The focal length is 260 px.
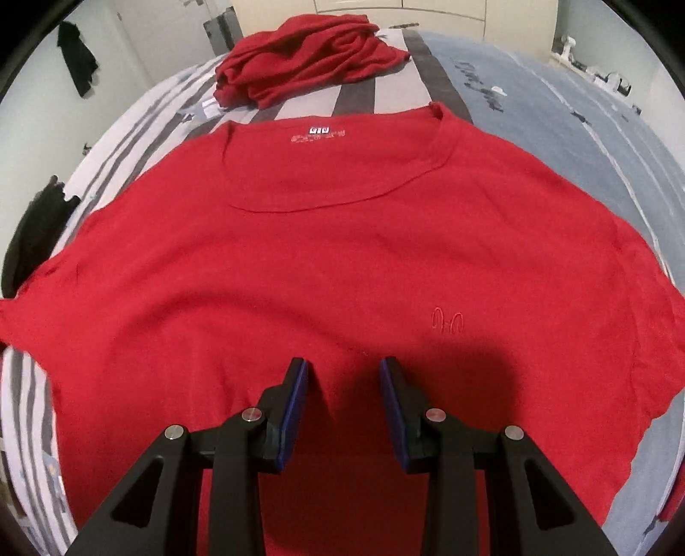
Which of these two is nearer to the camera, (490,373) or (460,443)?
(460,443)

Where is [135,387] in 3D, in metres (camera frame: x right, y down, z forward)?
(-0.132, 0.057, 0.124)

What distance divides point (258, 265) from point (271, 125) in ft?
0.533

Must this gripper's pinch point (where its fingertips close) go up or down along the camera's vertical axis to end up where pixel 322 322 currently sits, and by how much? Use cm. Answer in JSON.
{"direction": "up", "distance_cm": 2.5}

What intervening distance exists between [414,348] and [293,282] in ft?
0.224

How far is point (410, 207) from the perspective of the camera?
0.146 meters

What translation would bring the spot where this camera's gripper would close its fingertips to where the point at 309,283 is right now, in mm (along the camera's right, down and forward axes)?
(-18, -44, 4)

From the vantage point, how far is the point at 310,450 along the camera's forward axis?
0.336 ft

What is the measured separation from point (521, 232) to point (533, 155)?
0.121 m

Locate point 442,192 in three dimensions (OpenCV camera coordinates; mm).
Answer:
(62, -66, 148)

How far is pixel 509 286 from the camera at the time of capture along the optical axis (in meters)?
0.120

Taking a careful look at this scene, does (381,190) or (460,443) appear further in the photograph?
(381,190)

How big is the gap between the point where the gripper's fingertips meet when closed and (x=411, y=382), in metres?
0.035

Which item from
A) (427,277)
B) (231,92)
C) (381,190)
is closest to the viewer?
(427,277)

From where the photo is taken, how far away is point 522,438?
0.203ft

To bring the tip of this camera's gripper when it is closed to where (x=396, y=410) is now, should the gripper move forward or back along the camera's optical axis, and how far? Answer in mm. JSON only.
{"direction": "back", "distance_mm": 47}

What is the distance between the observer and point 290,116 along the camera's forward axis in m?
0.219

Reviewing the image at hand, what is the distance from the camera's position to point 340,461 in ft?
0.326

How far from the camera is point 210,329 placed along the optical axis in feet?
0.426

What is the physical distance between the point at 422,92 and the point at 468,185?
0.571ft

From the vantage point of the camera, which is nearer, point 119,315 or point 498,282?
point 498,282

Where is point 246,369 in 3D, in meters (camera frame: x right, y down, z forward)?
(-0.046, 0.034, 0.119)

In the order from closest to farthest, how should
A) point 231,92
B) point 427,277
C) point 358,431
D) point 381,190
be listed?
1. point 358,431
2. point 427,277
3. point 381,190
4. point 231,92

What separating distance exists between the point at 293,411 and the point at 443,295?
86 mm

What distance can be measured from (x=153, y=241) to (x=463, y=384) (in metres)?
0.231

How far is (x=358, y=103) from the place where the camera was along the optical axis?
0.217 metres

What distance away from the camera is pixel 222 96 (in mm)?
252
